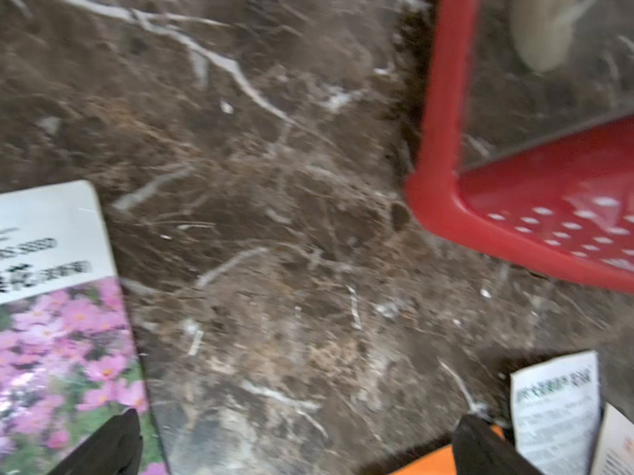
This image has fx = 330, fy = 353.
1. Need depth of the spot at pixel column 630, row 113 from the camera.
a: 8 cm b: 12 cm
b
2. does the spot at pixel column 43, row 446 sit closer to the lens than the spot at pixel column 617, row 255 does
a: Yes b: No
a
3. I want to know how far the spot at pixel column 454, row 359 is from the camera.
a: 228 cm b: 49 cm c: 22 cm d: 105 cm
c
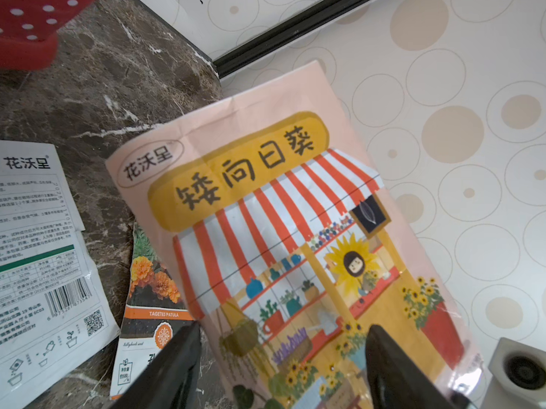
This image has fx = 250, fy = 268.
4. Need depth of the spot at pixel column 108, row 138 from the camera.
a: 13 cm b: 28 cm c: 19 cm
b
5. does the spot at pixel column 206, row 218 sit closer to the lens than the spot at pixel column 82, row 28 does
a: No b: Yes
b
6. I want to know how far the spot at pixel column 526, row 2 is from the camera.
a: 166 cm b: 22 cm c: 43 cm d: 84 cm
c
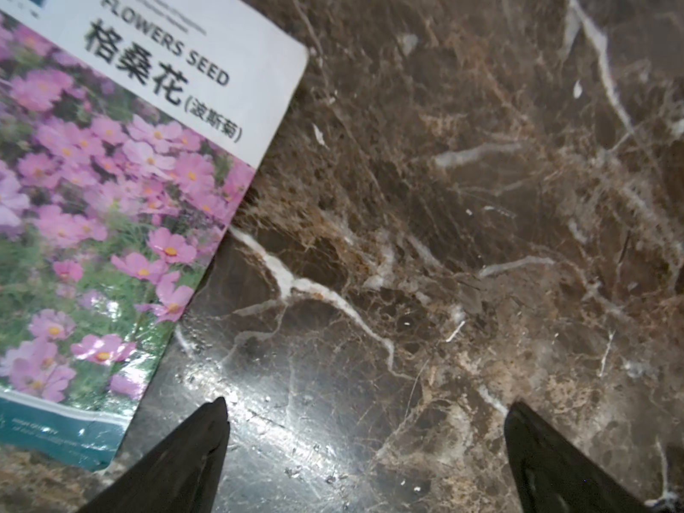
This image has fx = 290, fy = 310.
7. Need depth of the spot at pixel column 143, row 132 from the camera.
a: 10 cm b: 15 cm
a
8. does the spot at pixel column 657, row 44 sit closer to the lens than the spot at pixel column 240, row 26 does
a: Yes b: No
b
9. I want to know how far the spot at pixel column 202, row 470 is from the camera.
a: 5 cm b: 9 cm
b
